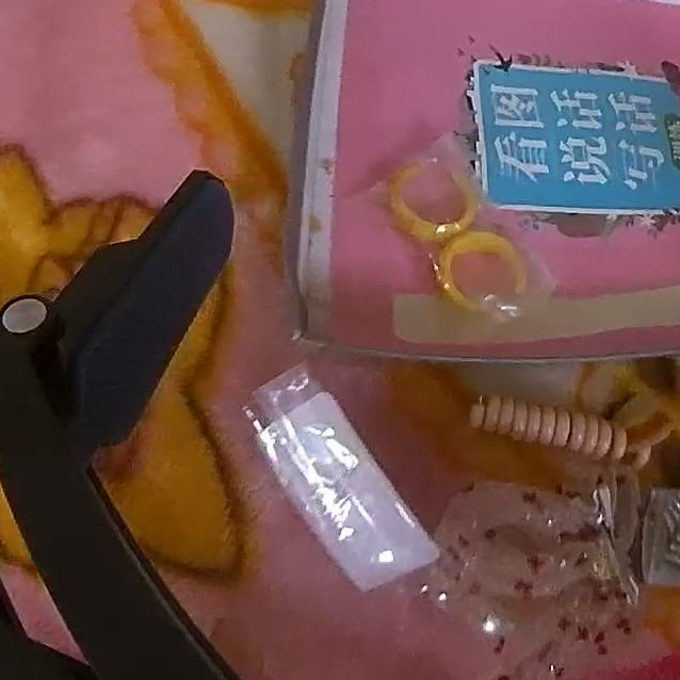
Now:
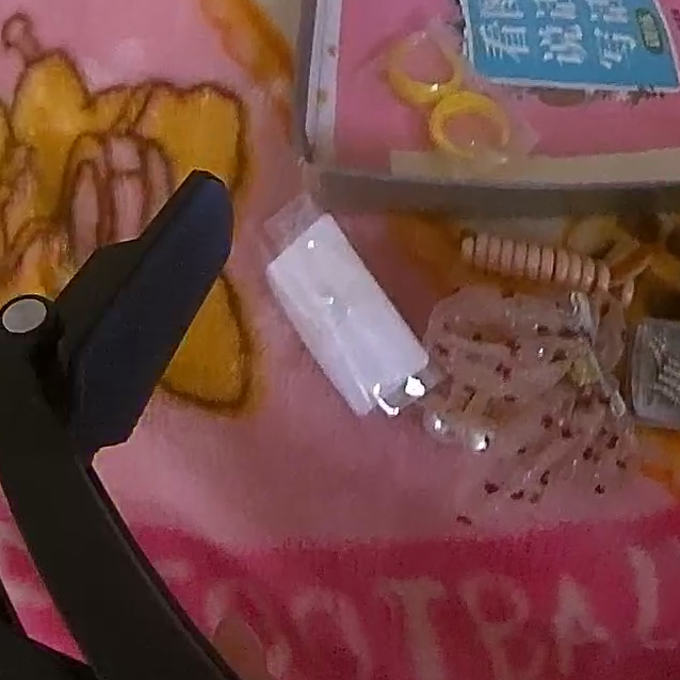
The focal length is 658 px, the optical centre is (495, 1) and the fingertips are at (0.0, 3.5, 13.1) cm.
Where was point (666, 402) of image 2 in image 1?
[675, 569]
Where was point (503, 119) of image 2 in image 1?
[519, 262]
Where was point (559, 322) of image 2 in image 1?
[580, 521]
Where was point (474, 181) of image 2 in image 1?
[485, 338]
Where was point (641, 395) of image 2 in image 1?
[650, 562]
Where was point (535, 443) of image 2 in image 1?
[551, 643]
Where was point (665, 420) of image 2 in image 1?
[671, 583]
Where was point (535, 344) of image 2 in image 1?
[558, 557]
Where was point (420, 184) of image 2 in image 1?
[426, 345]
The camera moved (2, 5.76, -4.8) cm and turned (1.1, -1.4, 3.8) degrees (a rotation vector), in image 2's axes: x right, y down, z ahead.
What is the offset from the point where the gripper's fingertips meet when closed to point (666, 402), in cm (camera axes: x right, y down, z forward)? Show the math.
Same point in image 1: (675, 569)
Lens distortion: too large to triangulate
Estimated depth ~ 21.4 cm
Right of the camera ~ 6.6 cm
Down from the camera ~ 15.5 cm
From the fingertips = (right, down, depth) - fingertips = (6.6, 15.5, 21.4) - (0.0, 3.5, 13.1) = (6.6, 12.0, 8.3) cm
Between the fingers? no
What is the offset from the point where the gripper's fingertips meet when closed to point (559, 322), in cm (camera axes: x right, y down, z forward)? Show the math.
Same point in image 1: (580, 521)
Lens distortion: too large to triangulate
Estimated depth ~ 20.2 cm
Right of the camera ~ 2.1 cm
Down from the camera ~ 10.8 cm
From the fingertips = (right, down, depth) - fingertips = (2.1, 10.8, 20.2) - (0.0, 3.5, 13.1) = (2.1, 7.3, 7.1) cm
Between the fingers? no
